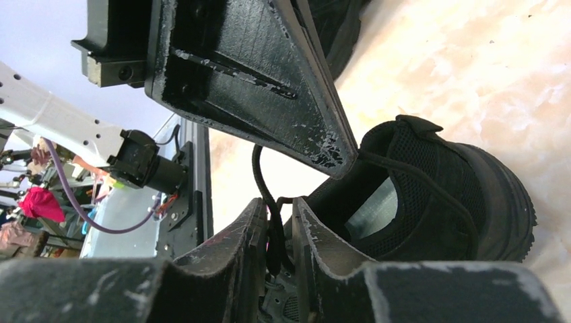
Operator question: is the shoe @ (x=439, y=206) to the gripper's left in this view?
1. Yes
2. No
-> 2.
